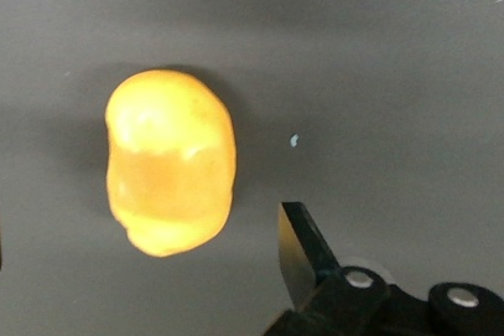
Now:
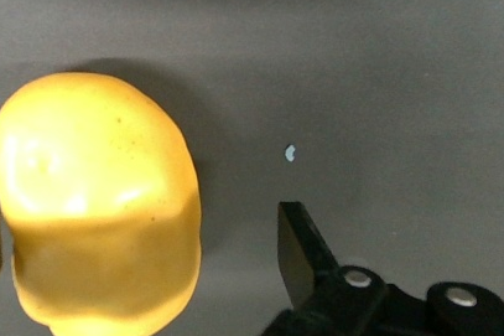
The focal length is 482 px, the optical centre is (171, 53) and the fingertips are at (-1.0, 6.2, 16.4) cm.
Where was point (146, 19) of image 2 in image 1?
[208, 40]
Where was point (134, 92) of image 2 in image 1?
[202, 86]
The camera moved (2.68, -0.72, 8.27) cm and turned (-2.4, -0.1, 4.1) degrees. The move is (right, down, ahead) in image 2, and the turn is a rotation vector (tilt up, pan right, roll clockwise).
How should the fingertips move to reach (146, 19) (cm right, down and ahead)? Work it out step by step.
Match in image 1: (208, 40)
Lens distortion: small
With the camera's turn undone = (208, 40) rotated by (2.4, 0.1, -4.1) degrees = (207, 17)
Disparity in x = 207 - 146 = 61 px
Pixels from centre = 207 - 171 = 36 px
Depth = (focal length * move right - pixels from centre * move ahead) / disparity = (482 * 2.68 - 36 * 8.27) / 61 = (1291.76 - 297.72) / 61 = 994.04 / 61 = 16.3 cm
Right of the camera = (x - centre x) * depth / focal length = (146 - 171) * 16.3 / 482 = -0.8 cm
Down from the camera = (y - centre y) * depth / focal length = (19 - 53) * 16.3 / 482 = -1.1 cm
From the fingertips = (right, down, depth) - fingertips = (-0.8, -1.1, 16.3) - (-1.0, 6.2, 16.4) = (0.2, -7.3, -0.1) cm
Would the fingertips close on that exact spot? no
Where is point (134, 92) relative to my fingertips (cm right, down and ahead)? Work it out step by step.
Match in image 1: (202, 86)
Lens distortion: small
With the camera's turn undone = (202, 86) rotated by (2.4, 0.1, -4.1) degrees = (204, 63)
Disparity in x = 204 - 134 = 70 px
Pixels from centre = 204 - 171 = 33 px
Depth = (focal length * move right - pixels from centre * move ahead) / disparity = (482 * 2.68 - 33 * 8.27) / 70 = (1291.76 - 272.91) / 70 = 1018.85 / 70 = 14.6 cm
Right of the camera = (x - centre x) * depth / focal length = (134 - 171) * 14.6 / 482 = -1.1 cm
Down from the camera = (y - centre y) * depth / focal length = (92 - 53) * 14.6 / 482 = 1.2 cm
From the fingertips = (right, down, depth) - fingertips = (-1.1, 1.2, 14.6) - (-1.0, 6.2, 16.4) = (-0.1, -5.0, -1.8) cm
Would the fingertips close on that exact spot? no
